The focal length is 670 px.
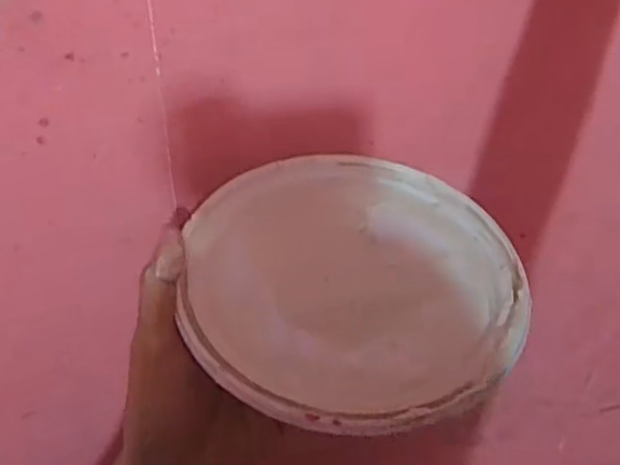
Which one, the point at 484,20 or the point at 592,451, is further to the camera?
the point at 592,451

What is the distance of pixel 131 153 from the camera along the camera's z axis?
404 millimetres

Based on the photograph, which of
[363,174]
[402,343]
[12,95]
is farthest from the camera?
[363,174]

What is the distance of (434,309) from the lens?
0.337 m

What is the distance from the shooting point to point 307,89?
0.409 meters

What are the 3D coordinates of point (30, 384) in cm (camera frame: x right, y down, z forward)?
(-21.5, 11.8, 52.1)

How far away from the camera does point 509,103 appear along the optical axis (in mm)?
522

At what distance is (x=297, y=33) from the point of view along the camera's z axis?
1.259 feet

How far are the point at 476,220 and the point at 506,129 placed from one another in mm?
184

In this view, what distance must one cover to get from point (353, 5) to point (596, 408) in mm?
562

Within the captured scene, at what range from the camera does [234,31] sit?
37.2cm

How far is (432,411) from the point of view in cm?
28.7

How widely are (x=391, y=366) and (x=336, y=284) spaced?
0.057 m

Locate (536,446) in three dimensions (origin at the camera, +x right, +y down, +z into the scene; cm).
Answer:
(27.3, 25.7, 79.6)

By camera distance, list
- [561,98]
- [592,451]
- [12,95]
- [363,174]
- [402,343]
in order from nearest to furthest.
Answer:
1. [402,343]
2. [12,95]
3. [363,174]
4. [561,98]
5. [592,451]

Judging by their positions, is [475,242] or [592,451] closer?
[475,242]

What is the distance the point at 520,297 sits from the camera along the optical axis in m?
0.333

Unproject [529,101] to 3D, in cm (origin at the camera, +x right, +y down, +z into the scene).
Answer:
(17.0, -10.1, 51.2)

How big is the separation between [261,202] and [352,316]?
8.9cm

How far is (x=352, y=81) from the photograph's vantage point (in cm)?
41.2

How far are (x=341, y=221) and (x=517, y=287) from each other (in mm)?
102

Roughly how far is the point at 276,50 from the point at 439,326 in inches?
7.22
